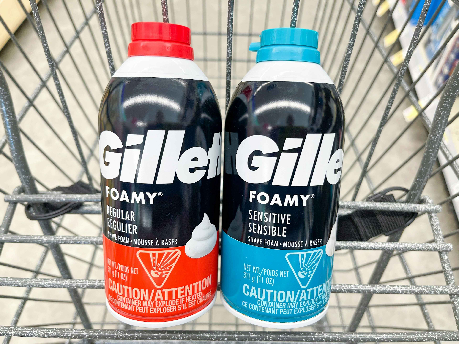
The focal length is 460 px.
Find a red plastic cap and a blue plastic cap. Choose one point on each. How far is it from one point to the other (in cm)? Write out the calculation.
Red plastic cap: at (160, 40), depth ≈ 26.8 cm
Blue plastic cap: at (287, 45), depth ≈ 27.2 cm
Offset across the image ≈ 7.4 cm
Depth offset = 27.2 - 26.8 = 0.4 cm
Straight-line distance = sqrt(offset across the image^2 + depth offset^2) = sqrt(7.4^2 + 0.4^2) = 7.4 cm
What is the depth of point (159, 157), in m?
0.261
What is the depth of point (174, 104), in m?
0.258
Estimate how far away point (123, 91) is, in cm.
26.1
